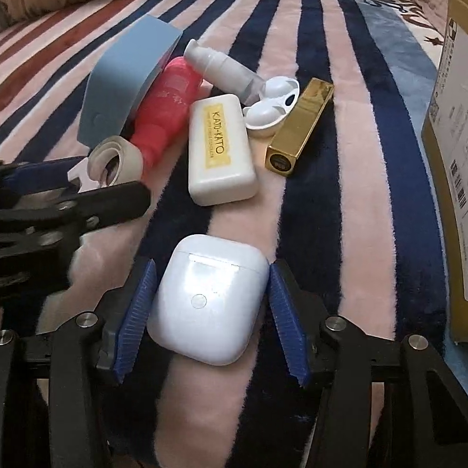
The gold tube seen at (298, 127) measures 18 millimetres across.
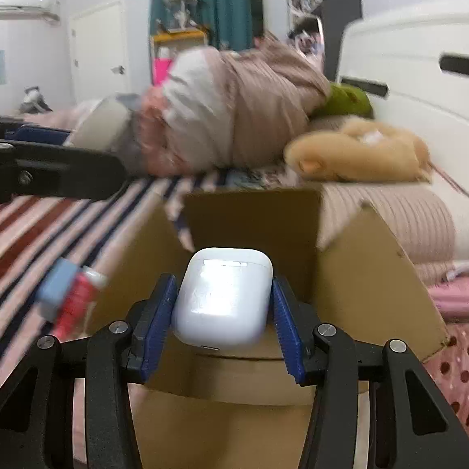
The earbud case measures 41 millimetres across.
